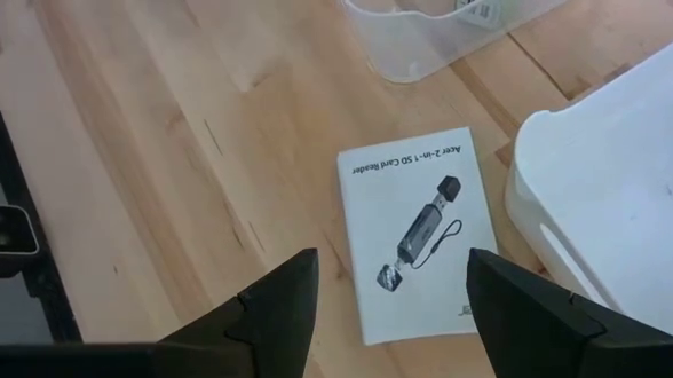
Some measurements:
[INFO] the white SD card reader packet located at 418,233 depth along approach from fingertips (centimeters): 10.4
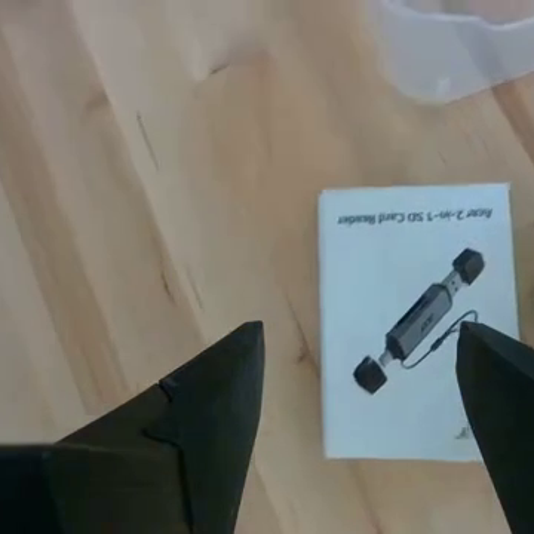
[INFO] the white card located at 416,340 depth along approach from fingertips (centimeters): 8.7
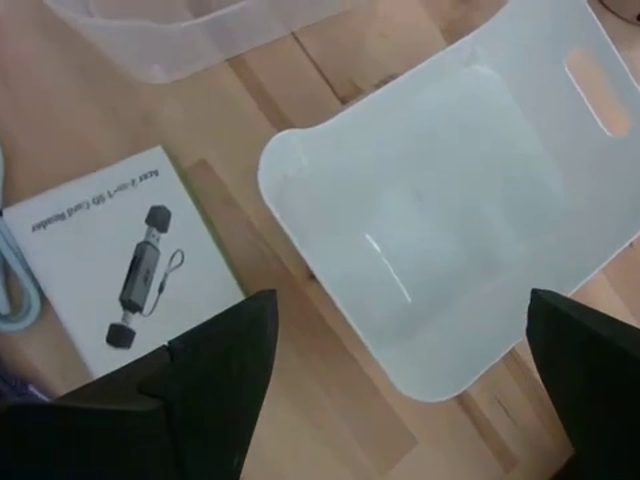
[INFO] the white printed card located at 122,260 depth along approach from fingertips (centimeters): 11.0
